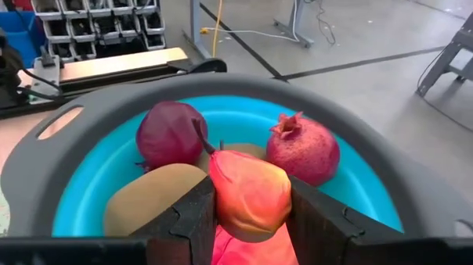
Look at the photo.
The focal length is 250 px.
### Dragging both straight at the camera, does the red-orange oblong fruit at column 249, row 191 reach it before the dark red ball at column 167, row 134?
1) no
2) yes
2

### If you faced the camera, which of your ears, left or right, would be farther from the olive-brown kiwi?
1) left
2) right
1

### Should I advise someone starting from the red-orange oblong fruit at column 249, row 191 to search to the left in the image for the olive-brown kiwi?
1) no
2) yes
2

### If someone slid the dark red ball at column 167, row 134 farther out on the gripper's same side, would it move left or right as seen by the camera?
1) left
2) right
1

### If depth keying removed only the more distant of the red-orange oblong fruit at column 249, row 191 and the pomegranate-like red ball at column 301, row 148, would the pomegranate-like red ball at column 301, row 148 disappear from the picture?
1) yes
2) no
1

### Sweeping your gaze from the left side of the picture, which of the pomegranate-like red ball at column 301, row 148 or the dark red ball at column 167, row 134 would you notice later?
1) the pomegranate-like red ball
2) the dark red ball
1

